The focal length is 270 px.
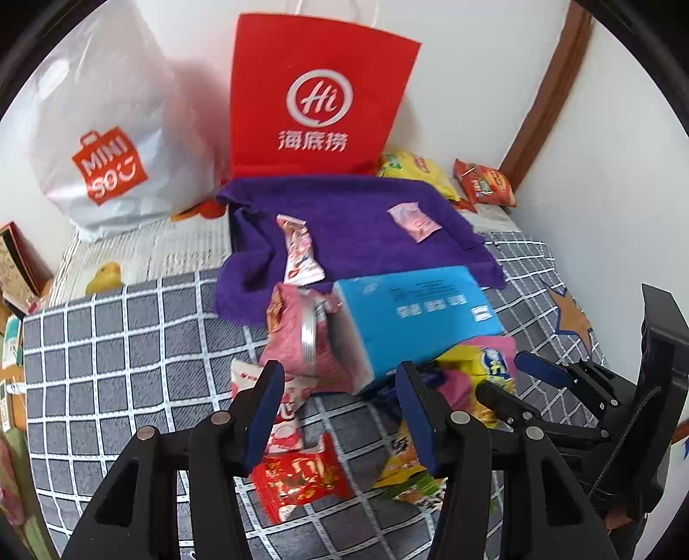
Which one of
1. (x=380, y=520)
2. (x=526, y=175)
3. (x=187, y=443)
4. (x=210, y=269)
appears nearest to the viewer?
(x=187, y=443)

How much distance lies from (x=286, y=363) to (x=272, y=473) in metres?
0.084

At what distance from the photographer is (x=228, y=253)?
0.286 m

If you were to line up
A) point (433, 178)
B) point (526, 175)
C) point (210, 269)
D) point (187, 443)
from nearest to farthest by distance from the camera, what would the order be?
1. point (187, 443)
2. point (210, 269)
3. point (433, 178)
4. point (526, 175)

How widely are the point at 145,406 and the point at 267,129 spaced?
0.341 meters

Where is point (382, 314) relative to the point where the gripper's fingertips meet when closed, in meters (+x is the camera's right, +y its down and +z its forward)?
(0.034, -0.023, 0.073)

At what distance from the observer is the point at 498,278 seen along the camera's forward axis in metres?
0.336

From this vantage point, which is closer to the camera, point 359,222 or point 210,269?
point 210,269

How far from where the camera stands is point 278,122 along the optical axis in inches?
11.01

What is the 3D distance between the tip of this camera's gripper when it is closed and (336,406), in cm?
9.7

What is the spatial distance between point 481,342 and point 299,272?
17.8 cm

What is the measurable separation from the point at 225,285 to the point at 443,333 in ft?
0.630

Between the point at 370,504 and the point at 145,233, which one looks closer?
the point at 370,504

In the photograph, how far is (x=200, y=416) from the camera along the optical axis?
0.179 metres

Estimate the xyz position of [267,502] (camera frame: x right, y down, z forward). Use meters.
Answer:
(-0.050, 0.144, 0.141)

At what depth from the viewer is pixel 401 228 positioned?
1.210ft

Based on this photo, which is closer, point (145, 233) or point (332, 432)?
point (332, 432)

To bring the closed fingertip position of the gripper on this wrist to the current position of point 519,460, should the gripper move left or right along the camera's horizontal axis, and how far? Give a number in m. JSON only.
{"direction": "right", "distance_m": 0.055}

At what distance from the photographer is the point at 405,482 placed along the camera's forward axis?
15.2 centimetres

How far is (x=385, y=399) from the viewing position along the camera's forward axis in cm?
21.9

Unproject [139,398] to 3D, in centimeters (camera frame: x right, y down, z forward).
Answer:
(-17.2, 8.6, 16.9)

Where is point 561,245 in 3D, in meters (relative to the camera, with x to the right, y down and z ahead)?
(0.577, -0.138, 0.495)

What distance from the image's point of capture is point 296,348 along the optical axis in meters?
0.187

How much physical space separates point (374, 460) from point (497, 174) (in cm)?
68.3

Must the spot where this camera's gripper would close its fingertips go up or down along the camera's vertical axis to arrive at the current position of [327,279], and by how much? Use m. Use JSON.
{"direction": "up", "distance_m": 0.055}

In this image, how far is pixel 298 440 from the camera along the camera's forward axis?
18.0 centimetres

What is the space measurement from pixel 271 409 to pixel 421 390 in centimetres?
5.7
